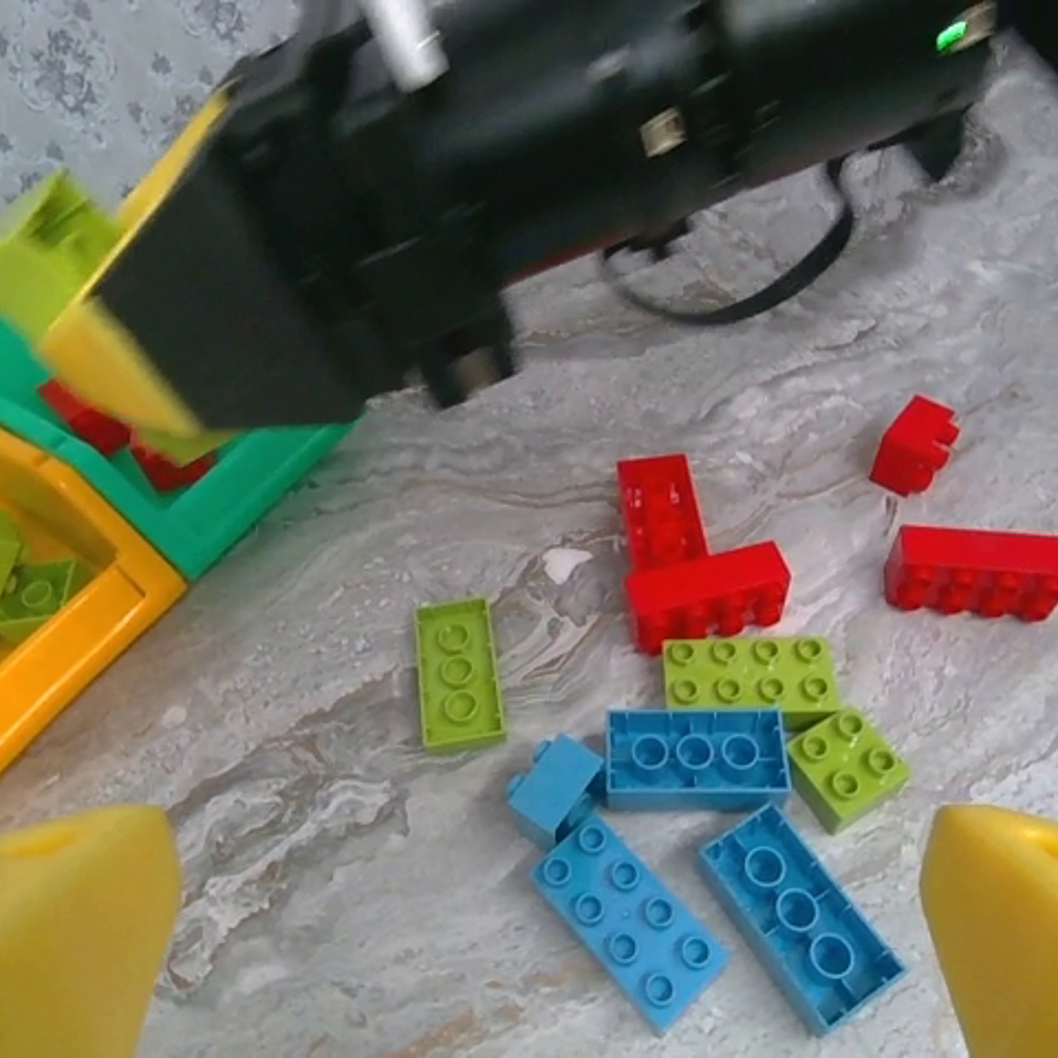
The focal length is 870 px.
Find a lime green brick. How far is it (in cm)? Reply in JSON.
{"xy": [845, 770], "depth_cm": 30.0}
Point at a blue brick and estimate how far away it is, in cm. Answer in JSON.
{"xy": [801, 924], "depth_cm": 28.0}
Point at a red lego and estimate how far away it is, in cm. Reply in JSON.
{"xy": [953, 571], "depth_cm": 33.8}
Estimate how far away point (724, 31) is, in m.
0.15
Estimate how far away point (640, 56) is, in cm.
15.5
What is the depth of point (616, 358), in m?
0.47
